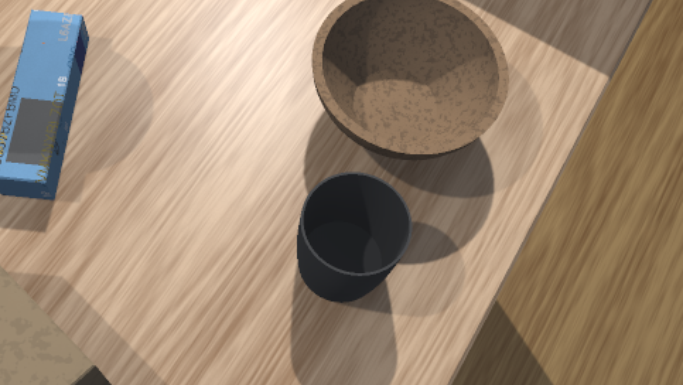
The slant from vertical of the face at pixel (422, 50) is 38 deg.
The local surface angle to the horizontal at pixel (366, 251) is 0 deg.
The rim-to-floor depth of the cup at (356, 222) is 44mm.
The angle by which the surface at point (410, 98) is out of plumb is 90 deg.
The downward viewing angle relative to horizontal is 63 deg.
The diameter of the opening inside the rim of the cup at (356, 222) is 43mm.
